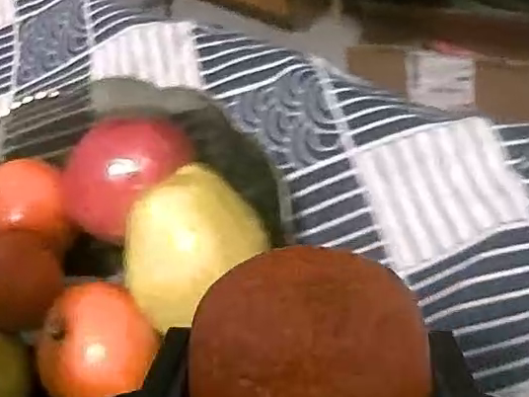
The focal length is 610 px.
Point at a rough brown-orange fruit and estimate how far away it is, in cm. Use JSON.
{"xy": [309, 373], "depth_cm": 9.6}
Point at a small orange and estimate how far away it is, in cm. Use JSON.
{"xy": [95, 342], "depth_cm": 24.4}
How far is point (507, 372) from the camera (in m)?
0.254
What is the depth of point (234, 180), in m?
0.292
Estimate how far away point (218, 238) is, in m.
0.238
